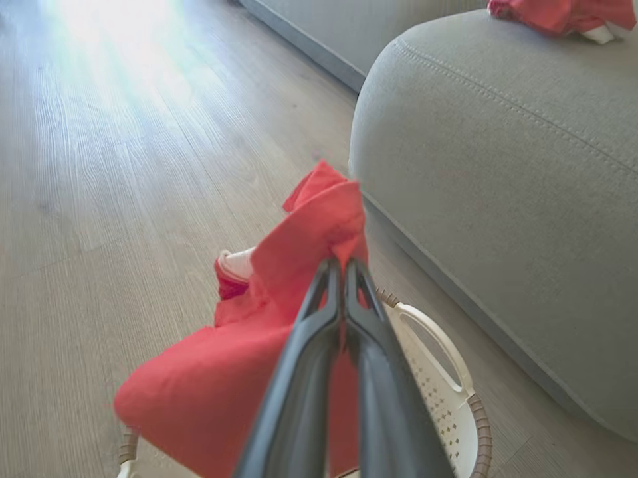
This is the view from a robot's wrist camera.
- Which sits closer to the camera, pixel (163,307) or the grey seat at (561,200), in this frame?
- The grey seat at (561,200).
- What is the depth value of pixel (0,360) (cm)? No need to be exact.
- Around 49 cm.
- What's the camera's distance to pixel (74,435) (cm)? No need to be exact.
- Around 43 cm.
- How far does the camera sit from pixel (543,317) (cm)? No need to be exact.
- Around 33 cm.
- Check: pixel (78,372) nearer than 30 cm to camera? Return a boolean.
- False
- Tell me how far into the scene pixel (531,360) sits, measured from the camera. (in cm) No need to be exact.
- Around 38 cm.
